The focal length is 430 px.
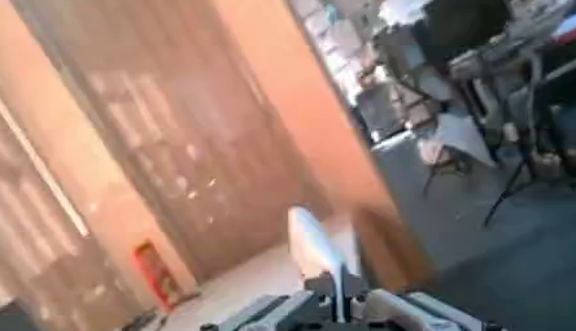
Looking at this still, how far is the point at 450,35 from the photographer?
2.370 metres

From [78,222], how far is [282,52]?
1.052m

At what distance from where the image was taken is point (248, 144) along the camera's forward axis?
4.689 ft

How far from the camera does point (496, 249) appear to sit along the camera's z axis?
1.987ft

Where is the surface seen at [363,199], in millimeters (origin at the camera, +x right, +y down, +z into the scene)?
(215, 95, 1193)

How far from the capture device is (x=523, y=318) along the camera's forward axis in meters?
0.454

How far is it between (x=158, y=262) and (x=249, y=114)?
55.5cm

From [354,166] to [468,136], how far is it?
108.32 inches

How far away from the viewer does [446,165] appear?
3.932 metres

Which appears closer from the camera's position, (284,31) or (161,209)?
(284,31)

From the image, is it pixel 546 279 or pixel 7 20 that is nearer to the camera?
pixel 546 279

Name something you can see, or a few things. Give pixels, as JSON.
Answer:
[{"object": "white cloth", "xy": [319, 243]}]

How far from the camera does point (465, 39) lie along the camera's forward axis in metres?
2.343

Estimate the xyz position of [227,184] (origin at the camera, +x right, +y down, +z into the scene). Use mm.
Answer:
(-200, 67, 1463)

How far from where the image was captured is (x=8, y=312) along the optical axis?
1172 mm

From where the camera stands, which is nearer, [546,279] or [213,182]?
[546,279]

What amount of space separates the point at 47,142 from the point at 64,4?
51.2cm

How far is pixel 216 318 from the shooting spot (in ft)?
3.332
